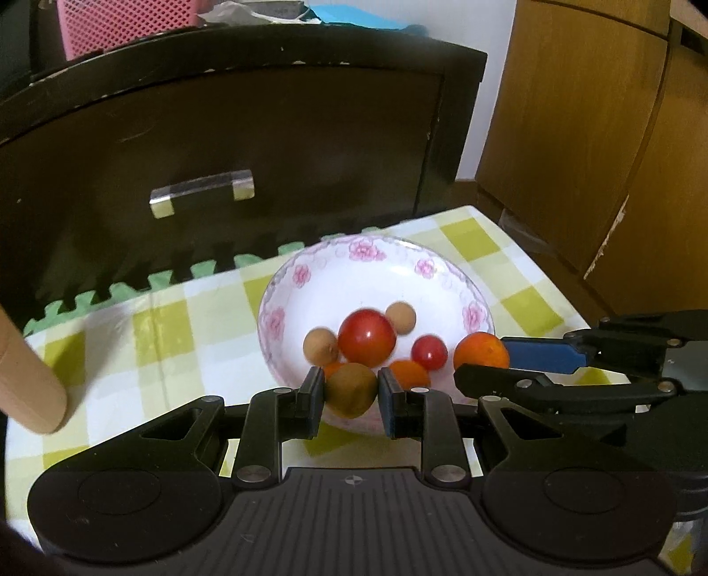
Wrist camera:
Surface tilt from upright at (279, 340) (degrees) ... 45
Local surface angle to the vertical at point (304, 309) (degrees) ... 69
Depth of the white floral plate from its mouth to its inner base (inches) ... 1.1
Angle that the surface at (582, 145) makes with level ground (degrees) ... 87
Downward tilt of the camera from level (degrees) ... 49
